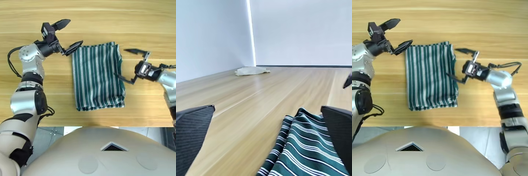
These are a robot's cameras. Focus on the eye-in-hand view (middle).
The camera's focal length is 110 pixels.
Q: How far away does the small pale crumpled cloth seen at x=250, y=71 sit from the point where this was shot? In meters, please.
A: It's roughly 0.727 meters from the lens.
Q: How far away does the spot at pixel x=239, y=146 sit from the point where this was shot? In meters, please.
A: It's roughly 0.208 meters from the lens.
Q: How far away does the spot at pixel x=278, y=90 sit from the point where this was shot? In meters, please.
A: It's roughly 0.449 meters from the lens.
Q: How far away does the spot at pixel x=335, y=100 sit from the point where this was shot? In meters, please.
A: It's roughly 0.338 meters from the lens.
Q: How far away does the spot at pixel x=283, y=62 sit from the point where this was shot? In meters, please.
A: It's roughly 0.912 meters from the lens.
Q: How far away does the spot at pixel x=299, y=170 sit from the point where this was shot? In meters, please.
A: It's roughly 0.151 meters from the lens.
